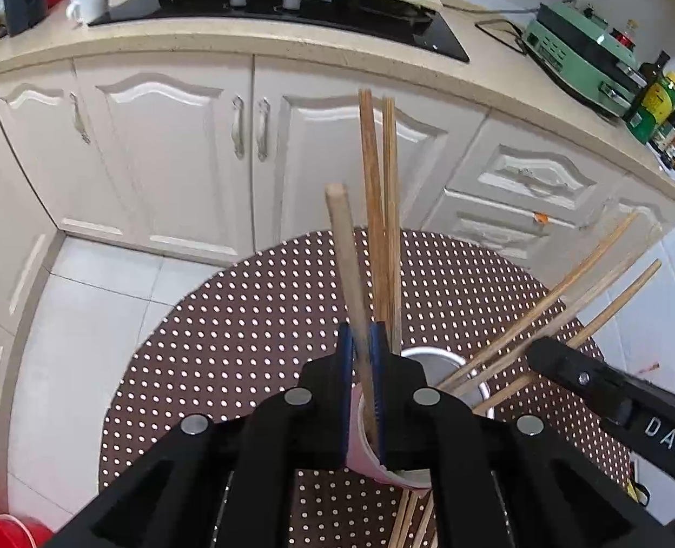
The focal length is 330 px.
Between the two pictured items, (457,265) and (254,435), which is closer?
(254,435)

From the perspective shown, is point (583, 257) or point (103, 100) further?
point (583, 257)

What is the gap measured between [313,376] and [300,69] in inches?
19.51

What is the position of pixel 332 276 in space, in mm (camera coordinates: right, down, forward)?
(-4, 3, 314)

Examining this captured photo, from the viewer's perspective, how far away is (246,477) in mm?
54

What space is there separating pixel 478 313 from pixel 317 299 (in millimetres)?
164

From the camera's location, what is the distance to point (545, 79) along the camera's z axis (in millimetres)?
542

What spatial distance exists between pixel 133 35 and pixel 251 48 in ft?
0.717

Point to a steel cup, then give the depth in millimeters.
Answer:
(430,356), 180 millimeters

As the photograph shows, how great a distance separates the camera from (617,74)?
16.43 inches

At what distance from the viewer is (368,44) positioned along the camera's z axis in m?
0.418

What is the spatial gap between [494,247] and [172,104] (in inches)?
32.24

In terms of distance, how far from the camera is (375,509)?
21.4 cm

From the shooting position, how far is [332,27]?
429 mm

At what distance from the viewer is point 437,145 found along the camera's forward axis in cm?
55.2

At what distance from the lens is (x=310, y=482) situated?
22.0 centimetres

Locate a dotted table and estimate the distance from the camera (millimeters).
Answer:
(262,305), 287 millimeters

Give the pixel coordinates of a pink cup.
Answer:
(386, 472)

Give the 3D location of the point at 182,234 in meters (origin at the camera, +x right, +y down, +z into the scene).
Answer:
(-0.445, -0.105, 0.875)

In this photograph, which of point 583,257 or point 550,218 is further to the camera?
point 583,257
